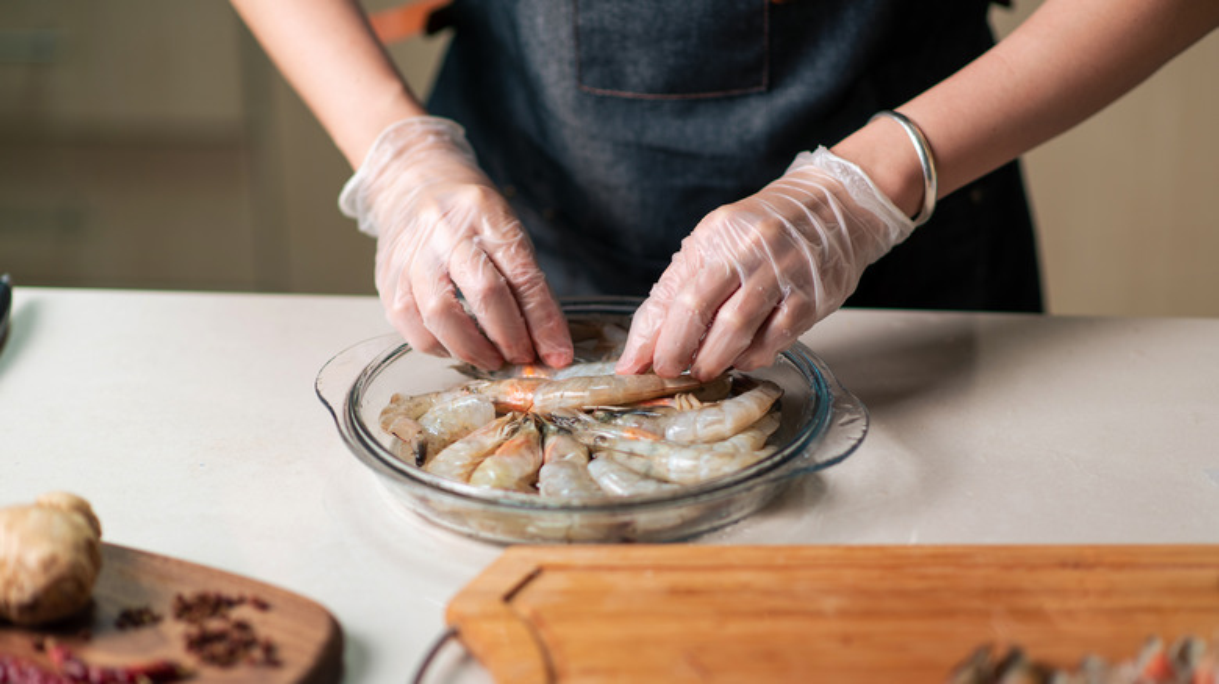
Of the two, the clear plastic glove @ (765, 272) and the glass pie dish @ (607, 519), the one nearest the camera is the glass pie dish.
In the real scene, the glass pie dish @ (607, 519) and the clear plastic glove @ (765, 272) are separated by 18 cm, point to point.
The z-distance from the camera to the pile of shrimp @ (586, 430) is 76 cm.
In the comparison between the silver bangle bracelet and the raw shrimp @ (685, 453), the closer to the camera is the raw shrimp.
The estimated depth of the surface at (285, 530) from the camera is 72 cm.
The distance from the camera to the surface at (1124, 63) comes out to 87 cm.
